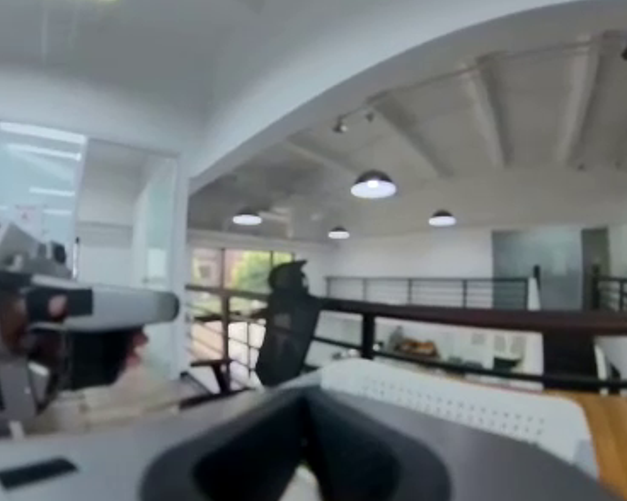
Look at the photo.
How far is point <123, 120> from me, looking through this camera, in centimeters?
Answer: 208
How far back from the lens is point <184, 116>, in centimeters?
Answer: 256
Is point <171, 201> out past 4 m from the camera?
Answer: no
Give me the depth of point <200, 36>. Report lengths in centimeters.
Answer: 228
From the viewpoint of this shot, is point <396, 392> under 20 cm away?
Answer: no
